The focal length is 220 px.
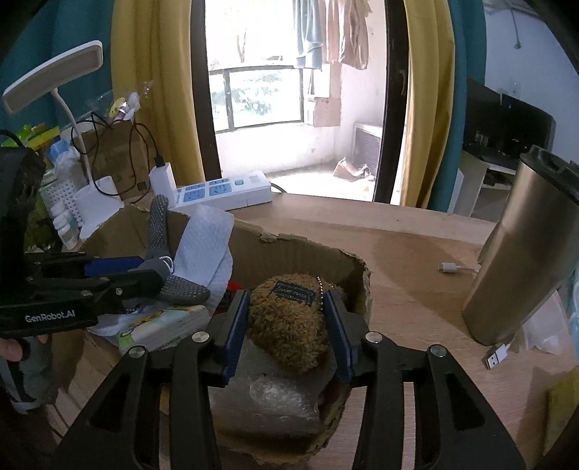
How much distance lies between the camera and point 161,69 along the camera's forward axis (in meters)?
0.328

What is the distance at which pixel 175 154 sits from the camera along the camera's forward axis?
0.457 metres

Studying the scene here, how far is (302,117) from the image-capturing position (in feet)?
6.734

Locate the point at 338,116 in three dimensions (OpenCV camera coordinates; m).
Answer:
(0.541, -1.247, 2.053)

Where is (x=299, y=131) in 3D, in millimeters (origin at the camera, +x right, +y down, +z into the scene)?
(133, -1068, 2090)

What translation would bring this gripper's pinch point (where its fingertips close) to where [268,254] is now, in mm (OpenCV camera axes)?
(-14, -23, 36)

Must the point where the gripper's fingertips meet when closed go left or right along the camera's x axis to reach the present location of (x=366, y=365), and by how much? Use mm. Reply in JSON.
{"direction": "right", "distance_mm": 27}

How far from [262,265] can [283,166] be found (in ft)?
7.384

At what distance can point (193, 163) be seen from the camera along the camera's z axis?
0.484 meters

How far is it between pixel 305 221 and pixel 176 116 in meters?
0.383

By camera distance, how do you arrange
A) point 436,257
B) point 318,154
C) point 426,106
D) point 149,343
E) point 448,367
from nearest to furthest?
point 448,367 < point 149,343 < point 436,257 < point 426,106 < point 318,154

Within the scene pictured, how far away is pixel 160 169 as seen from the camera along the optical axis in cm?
26.8

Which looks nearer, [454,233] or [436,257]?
[436,257]

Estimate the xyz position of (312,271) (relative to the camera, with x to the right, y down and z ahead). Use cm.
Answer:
(1.8, 2.5, 15.8)

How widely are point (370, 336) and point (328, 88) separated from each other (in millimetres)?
2380

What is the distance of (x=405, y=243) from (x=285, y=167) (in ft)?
7.188

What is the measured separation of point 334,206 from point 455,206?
3.039 ft

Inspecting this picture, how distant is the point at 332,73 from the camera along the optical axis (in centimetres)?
174.3

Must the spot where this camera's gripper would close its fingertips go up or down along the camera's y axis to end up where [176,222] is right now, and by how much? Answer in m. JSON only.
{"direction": "up", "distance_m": 0.050}

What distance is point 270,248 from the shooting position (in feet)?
0.531

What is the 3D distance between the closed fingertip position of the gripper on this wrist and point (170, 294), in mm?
89

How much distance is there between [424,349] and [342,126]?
241.1 cm

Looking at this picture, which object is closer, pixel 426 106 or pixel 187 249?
pixel 187 249

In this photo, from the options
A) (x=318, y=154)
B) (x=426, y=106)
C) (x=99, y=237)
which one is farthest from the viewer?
(x=318, y=154)

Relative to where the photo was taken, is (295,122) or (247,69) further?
(295,122)

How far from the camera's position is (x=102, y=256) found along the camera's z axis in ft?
0.614

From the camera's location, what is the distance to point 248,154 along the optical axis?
2103 millimetres
